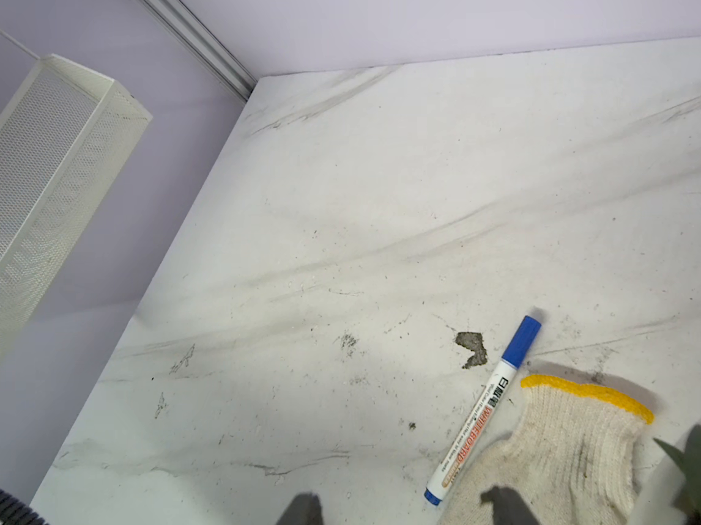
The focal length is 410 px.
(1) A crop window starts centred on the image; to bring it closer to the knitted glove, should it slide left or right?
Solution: right
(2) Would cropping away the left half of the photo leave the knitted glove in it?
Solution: yes
